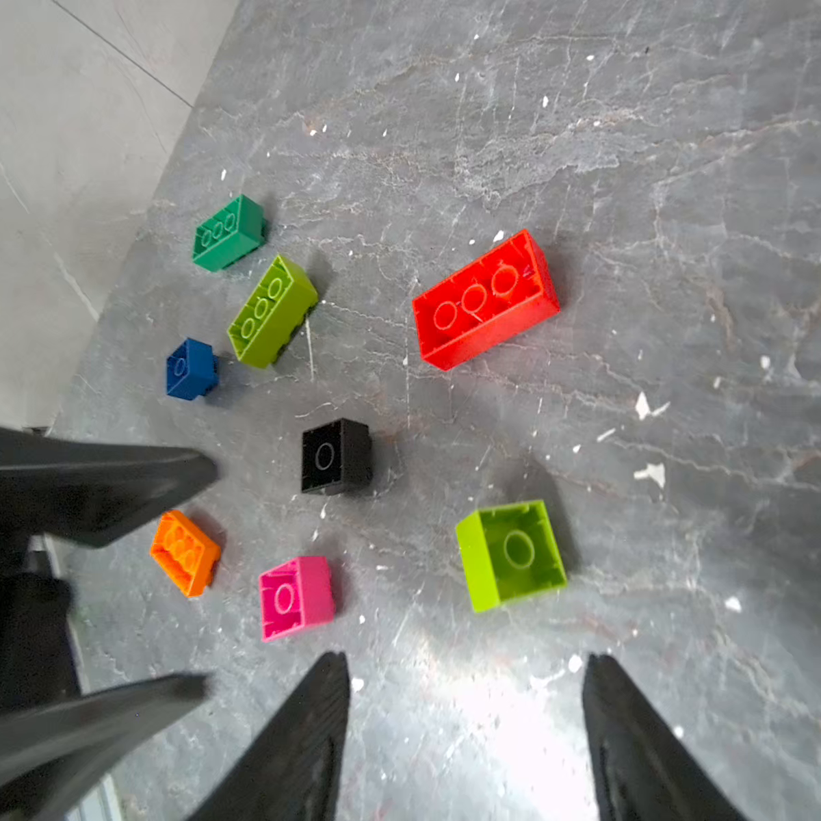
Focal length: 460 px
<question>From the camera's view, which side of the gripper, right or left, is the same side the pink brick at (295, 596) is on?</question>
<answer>left</answer>
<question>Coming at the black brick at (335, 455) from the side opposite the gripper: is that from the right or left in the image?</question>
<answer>left</answer>
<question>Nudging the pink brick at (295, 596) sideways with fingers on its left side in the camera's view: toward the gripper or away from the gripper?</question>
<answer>toward the gripper</answer>
